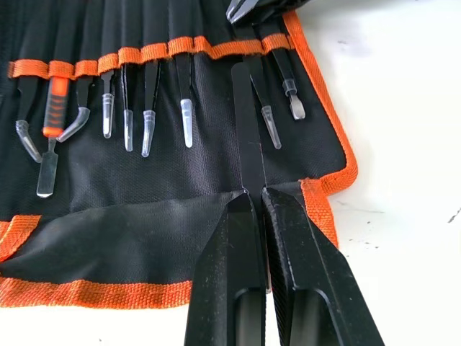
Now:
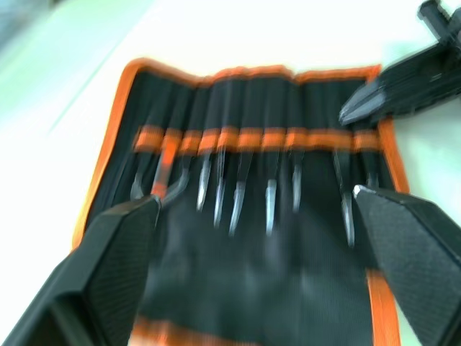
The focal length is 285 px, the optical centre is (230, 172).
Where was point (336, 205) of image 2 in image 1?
[255, 113]
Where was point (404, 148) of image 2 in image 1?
[315, 44]
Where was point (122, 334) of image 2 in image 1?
on the gripper
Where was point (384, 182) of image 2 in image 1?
[301, 82]
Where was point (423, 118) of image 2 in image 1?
[328, 10]
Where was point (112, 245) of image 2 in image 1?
on the gripper
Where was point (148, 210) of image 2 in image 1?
on the gripper
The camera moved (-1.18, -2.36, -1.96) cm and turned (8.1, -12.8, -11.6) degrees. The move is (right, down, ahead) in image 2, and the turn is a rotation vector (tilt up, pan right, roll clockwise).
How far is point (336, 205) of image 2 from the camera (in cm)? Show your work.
In image 1: (255, 113)
Lens distortion: small
Corrected for the turn = (255, 113) rotated by (-8.1, 12.8, 11.6) degrees = (328, 165)
Disparity in y = 165 - 205 = -40 px
Pixels from centre = 165 - 172 = -7 px
Depth = (focal length × move down - pixels from centre × move ahead) / disparity = (285 × (-2.36) - (-7) × (-1.96)) / (-40) = (-672.6 - 13.72) / (-40) = -686.32 / (-40) = 17.2 cm
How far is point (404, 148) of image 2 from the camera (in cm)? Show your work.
In image 1: (315, 44)
Lens distortion: small
Corrected for the turn = (315, 44) rotated by (-8.1, 12.8, 11.6) degrees = (406, 106)
Disparity in y = 106 - 148 = -42 px
Pixels from centre = 106 - 172 = -66 px
Depth = (focal length × move down - pixels from centre × move ahead) / disparity = (285 × (-2.36) - (-66) × (-1.96)) / (-42) = (-672.6 - 129.36) / (-42) = -801.96 / (-42) = 19.1 cm
